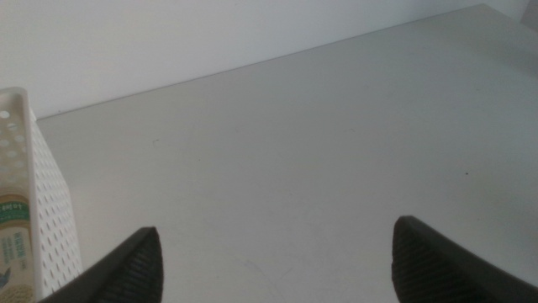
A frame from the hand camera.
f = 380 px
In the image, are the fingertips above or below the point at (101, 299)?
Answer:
Above.
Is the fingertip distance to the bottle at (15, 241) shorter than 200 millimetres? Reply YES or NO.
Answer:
NO.
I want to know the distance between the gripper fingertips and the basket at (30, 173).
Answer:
Approximately 27.4 centimetres.
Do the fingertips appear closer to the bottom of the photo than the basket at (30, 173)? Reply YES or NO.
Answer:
YES.
